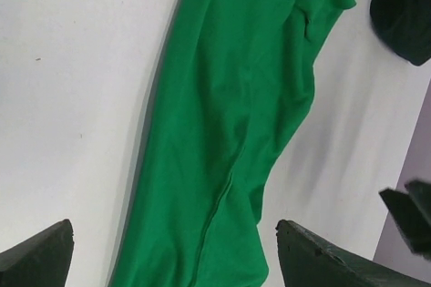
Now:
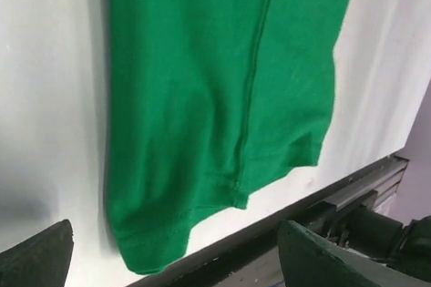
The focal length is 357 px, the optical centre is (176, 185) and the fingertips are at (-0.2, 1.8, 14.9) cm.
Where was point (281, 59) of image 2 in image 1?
[225, 240]
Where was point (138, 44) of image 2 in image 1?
[144, 220]
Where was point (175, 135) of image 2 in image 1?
[152, 270]
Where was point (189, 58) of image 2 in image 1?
[167, 232]
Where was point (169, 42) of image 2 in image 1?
[159, 221]
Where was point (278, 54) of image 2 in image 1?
[221, 237]
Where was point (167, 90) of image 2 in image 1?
[152, 246]
